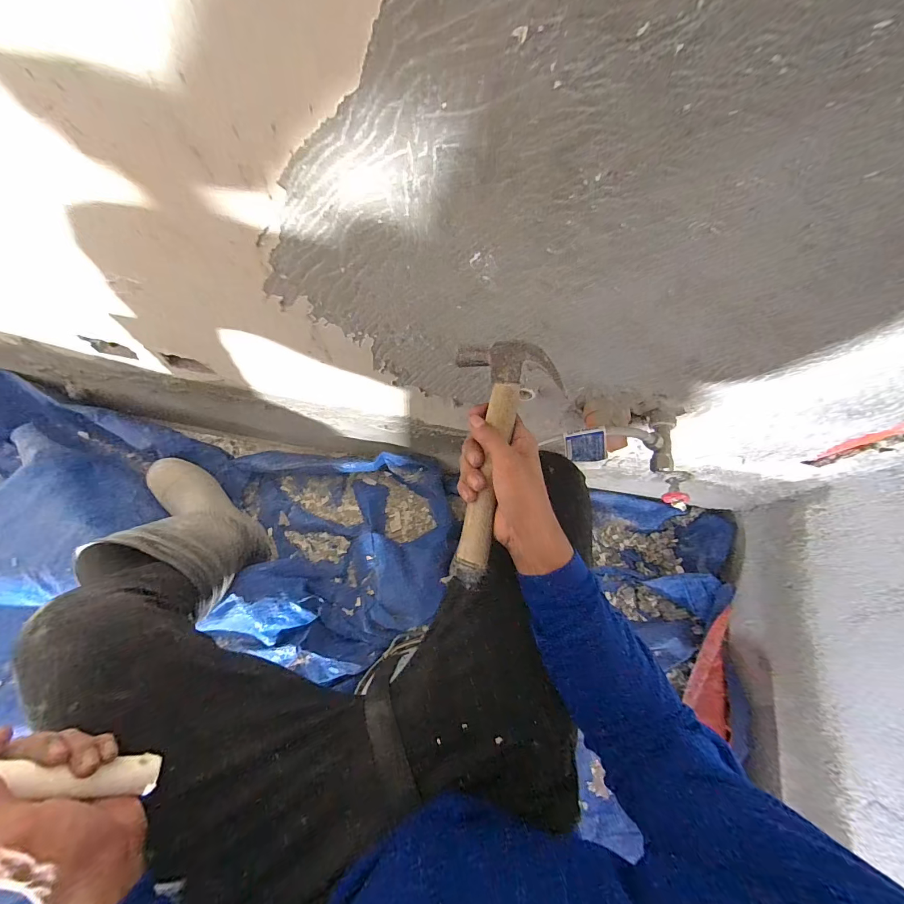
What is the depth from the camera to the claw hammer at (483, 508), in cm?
38.9
